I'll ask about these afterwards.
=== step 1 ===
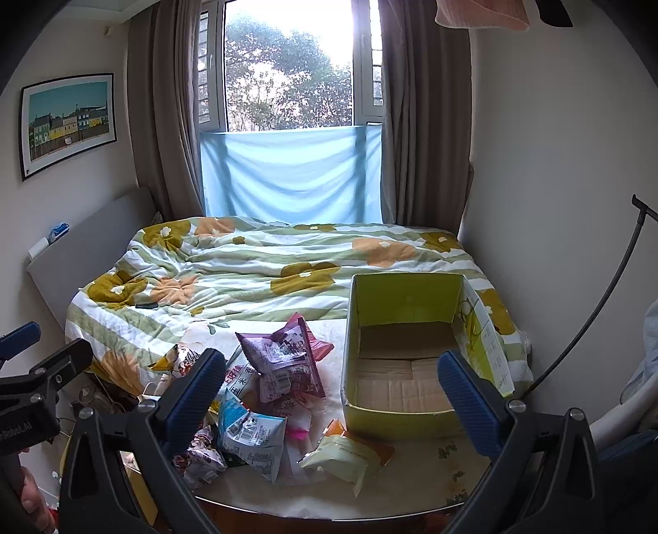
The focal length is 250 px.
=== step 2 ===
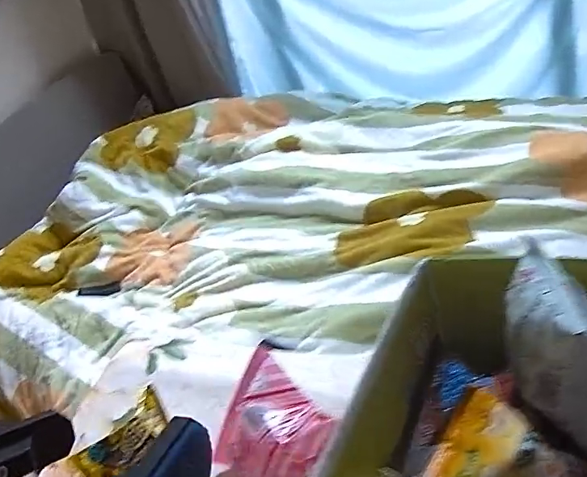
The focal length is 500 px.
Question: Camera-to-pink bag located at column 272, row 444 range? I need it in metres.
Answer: Approx. 0.362 m.

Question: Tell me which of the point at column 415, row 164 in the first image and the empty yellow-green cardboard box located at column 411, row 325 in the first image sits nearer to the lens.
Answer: The empty yellow-green cardboard box located at column 411, row 325 in the first image.

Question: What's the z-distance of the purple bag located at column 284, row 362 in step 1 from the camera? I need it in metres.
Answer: Approx. 0.376 m.

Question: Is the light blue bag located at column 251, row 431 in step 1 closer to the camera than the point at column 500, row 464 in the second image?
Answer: No.

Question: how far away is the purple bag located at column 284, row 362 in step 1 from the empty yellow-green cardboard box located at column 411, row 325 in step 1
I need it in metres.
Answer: Approx. 0.332 m.

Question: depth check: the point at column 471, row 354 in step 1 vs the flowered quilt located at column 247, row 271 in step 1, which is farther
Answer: The flowered quilt located at column 247, row 271 in step 1.

